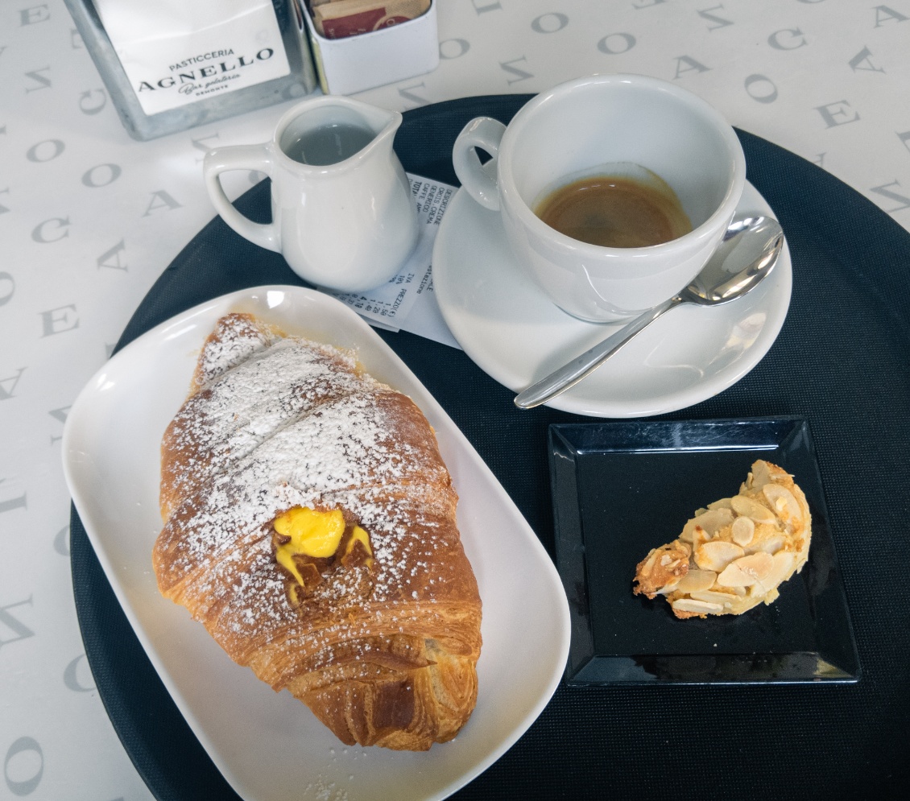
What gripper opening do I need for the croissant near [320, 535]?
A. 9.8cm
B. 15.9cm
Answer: A
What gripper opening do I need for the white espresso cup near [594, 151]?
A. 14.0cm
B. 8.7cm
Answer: B
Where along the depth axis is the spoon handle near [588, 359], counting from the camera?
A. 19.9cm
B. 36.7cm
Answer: B
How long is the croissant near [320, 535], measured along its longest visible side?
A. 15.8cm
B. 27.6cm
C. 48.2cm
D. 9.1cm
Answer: A
